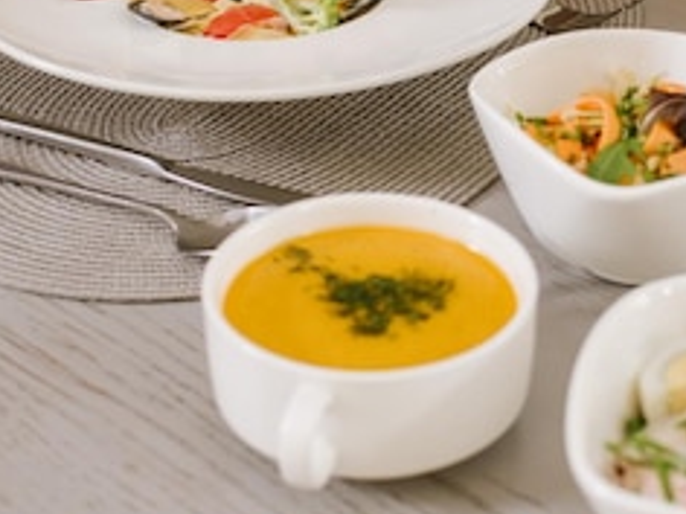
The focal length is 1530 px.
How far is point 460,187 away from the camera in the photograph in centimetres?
97

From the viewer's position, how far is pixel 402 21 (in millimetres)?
1069

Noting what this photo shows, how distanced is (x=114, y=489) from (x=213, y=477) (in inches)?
1.9

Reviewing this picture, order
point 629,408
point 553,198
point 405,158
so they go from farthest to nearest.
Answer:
1. point 405,158
2. point 553,198
3. point 629,408

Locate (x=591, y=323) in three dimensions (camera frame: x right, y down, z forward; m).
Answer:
(0.14, 0.04, 0.85)

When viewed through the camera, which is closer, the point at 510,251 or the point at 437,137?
the point at 510,251

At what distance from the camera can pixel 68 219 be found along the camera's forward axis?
3.13ft

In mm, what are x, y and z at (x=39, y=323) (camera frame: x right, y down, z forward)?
(-167, 37, 866)

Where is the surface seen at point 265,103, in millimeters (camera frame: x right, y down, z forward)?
(-54, -109, 1087)

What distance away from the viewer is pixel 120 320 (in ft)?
2.85

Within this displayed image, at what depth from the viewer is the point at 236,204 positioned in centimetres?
95

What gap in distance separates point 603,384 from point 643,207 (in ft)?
0.48

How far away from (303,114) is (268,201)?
0.49 feet

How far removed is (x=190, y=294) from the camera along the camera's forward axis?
34.7 inches

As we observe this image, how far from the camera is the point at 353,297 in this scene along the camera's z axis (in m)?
0.76

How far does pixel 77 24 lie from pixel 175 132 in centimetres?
10

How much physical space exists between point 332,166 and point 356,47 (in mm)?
93

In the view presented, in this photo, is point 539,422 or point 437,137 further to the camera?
point 437,137

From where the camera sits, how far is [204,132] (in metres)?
1.04

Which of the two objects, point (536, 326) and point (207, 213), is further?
point (207, 213)

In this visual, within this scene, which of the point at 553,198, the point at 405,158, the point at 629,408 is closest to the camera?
the point at 629,408

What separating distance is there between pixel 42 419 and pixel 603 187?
31 centimetres

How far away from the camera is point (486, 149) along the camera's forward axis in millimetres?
1008
